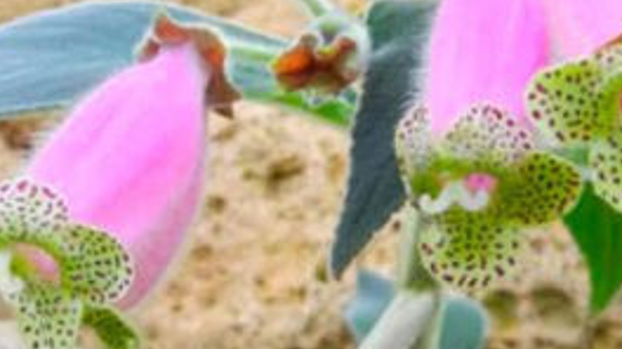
Can I get the width of the pink tubular flower at (107,196)? Give it in cm. Just the number. 1.7
If you measured the pink tubular flower at (107,196) with a tape, what would you get along its longest side? Give it in cm. Just the number. 3.5
depth of the bell-shaped flower at (481,123)
Give it in cm. Just the number. 22.1
Q: distance between the bell-shaped flower at (481,123) and the pink tubular flower at (107,196)? Give it in cm. Just the number. 4.0
